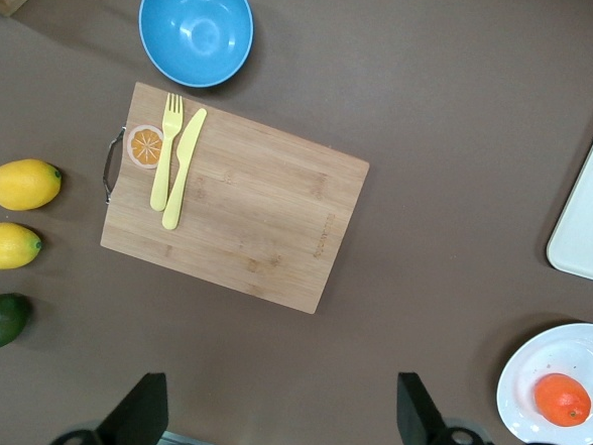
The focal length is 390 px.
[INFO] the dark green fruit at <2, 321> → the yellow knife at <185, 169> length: 33.6 cm
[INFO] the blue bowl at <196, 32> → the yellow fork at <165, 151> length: 15.8 cm
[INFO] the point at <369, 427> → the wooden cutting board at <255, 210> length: 40.9 cm
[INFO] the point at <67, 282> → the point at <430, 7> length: 64.7 cm
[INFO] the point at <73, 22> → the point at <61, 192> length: 22.8 cm
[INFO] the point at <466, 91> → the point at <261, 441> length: 63.0 cm
